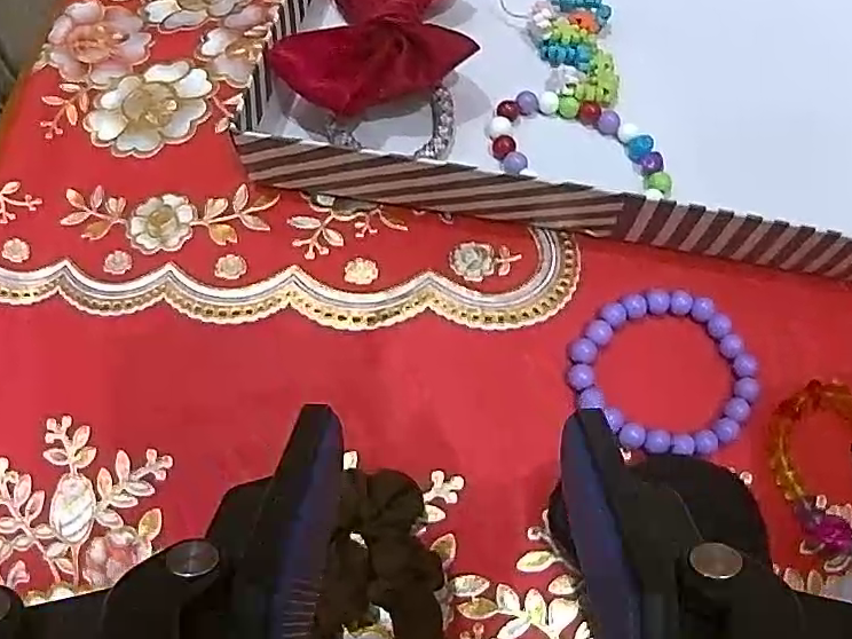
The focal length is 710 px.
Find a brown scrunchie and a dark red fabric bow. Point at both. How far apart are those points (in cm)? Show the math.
Brown scrunchie: at (377, 565), depth ≈ 20.1 cm
Dark red fabric bow: at (377, 58), depth ≈ 27.2 cm
Difference in the image plane ≈ 17.3 cm
Depth difference = 27.2 - 20.1 = 7.1 cm
Straight-line distance = √(difference in the image plane² + depth difference²) = √(17.3² + 7.1²) = 18.7 cm
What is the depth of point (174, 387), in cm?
24.5
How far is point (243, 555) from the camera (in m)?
0.081
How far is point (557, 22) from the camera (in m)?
0.299
